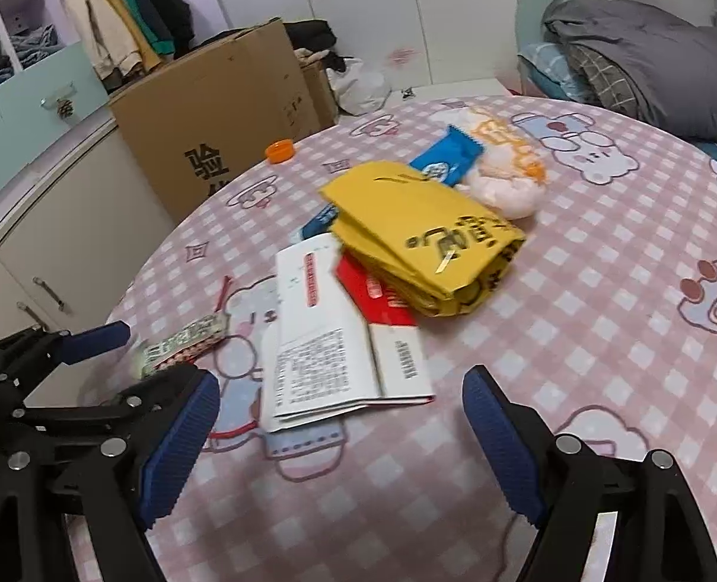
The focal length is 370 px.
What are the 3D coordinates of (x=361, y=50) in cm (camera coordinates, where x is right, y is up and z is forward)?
(2.1, 92.8, 119.3)

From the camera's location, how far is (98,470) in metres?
0.058

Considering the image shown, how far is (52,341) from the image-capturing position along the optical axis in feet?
0.530

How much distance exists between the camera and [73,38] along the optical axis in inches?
24.64

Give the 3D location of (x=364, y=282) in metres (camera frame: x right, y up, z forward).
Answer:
(0.003, 0.004, 0.185)

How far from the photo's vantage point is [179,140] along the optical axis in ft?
2.602

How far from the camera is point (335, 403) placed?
0.139m

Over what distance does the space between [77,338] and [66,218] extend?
0.704 metres

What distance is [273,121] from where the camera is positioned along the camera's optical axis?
76.3 cm

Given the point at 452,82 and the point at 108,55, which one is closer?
the point at 108,55

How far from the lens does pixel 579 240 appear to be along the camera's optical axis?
0.187 metres

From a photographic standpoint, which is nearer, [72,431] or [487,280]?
[72,431]

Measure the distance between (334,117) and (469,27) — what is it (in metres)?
0.657

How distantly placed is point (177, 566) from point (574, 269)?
0.248 metres

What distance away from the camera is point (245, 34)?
0.625m

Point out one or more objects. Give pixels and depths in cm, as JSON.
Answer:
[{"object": "white leaflet", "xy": [321, 354], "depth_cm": 15.6}]

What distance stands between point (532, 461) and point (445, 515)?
6.5 centimetres
